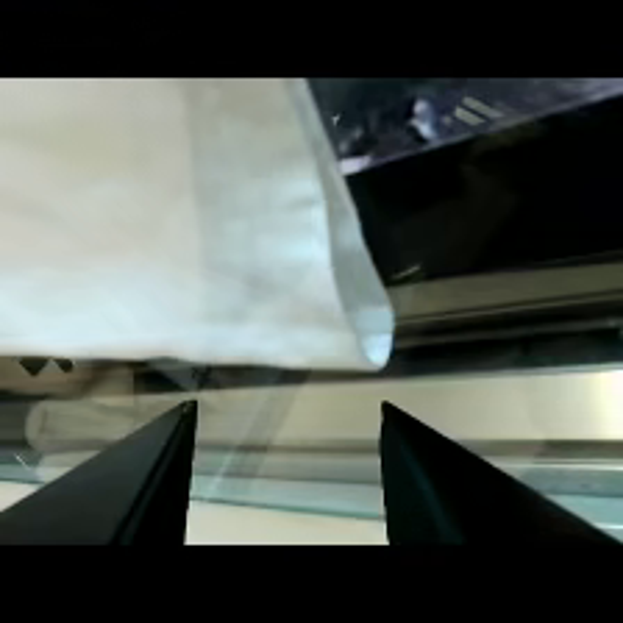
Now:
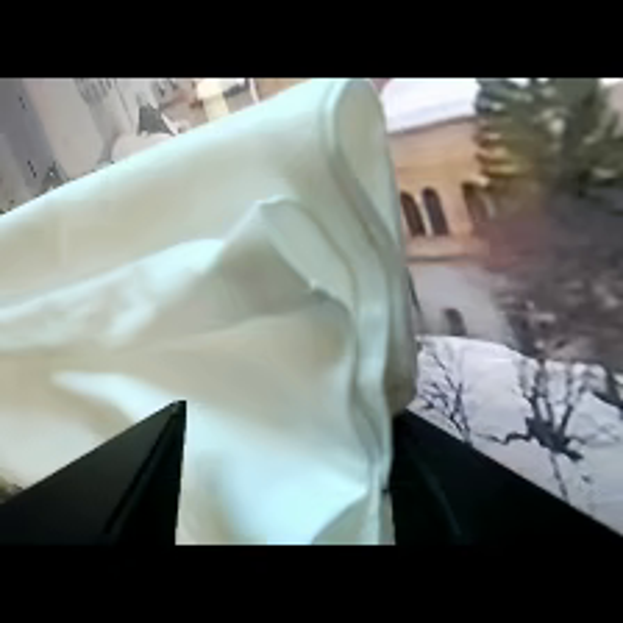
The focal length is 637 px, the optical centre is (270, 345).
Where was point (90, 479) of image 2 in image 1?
on the gripper
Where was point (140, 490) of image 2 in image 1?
on the gripper
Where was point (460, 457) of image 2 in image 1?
on the gripper
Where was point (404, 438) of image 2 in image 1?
on the gripper
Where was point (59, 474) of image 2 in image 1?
on the gripper
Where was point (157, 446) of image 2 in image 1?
on the gripper
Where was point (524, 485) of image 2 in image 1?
on the gripper
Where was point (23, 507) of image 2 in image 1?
on the gripper
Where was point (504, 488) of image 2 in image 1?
on the gripper
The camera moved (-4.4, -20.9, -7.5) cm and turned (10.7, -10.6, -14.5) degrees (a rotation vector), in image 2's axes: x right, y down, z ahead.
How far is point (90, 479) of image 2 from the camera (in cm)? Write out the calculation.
Same point in image 1: it moves with the camera, so can't triangulate
Estimated depth: about 11.9 cm
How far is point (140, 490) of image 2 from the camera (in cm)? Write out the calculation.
Same point in image 1: it moves with the camera, so can't triangulate
Estimated depth: about 13.0 cm
